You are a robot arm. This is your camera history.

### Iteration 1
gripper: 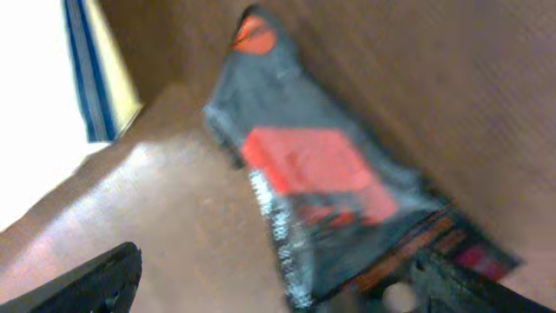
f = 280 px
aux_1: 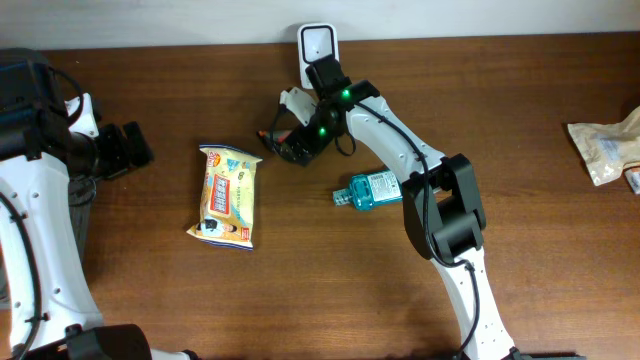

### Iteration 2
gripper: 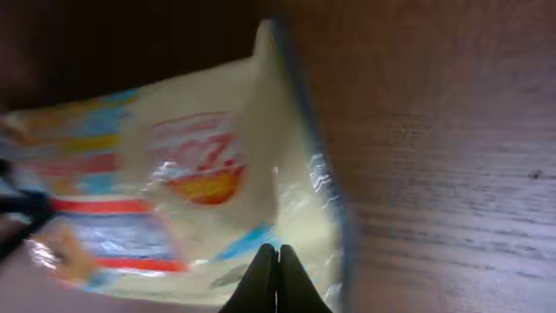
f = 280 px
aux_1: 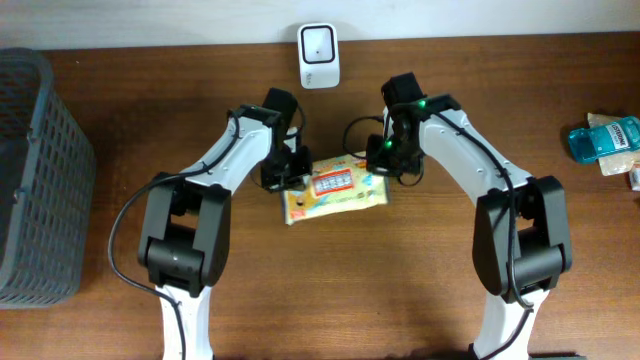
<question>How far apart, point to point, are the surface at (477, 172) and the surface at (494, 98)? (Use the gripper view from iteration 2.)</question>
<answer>approx. 1.2 inches</answer>
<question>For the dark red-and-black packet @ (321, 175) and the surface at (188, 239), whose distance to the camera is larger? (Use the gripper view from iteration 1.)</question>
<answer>the surface at (188, 239)</answer>
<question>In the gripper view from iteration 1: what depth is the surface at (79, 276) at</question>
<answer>approx. 2.7 inches</answer>
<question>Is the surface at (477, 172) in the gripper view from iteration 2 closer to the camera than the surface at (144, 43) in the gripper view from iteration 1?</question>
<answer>yes</answer>
